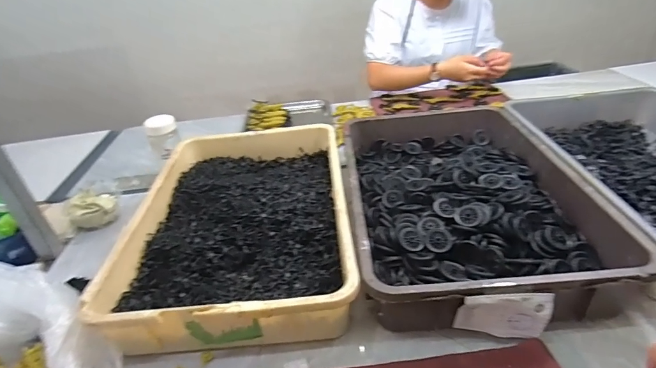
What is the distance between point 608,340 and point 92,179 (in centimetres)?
107.3

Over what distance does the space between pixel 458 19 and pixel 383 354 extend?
3.622 ft

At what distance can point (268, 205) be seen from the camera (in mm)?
671

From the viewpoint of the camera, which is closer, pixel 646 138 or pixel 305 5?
pixel 646 138

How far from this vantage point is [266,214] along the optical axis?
65.6 cm

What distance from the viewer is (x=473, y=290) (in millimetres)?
445

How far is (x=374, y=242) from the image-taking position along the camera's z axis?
0.567 metres

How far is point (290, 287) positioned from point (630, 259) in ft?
1.497

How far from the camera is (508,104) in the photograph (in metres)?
0.850

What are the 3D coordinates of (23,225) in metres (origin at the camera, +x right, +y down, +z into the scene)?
(-0.537, 0.073, 0.651)

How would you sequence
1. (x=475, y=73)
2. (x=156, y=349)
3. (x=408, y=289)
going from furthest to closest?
(x=475, y=73) → (x=156, y=349) → (x=408, y=289)

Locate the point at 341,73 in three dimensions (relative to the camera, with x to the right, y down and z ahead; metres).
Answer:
(0.081, -0.664, 2.255)

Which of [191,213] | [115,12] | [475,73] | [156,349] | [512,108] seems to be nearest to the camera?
[156,349]

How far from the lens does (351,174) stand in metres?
0.677

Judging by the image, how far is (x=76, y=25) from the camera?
1.548 m

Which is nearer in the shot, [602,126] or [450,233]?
[450,233]

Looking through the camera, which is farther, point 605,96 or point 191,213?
point 605,96

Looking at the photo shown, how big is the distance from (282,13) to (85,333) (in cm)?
188.9

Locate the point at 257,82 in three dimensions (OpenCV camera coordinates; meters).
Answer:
(-0.408, -0.585, 2.164)

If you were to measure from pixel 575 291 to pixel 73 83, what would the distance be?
6.364 ft

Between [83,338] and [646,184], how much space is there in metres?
0.906

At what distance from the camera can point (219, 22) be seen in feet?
6.212

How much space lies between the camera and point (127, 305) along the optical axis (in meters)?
0.525
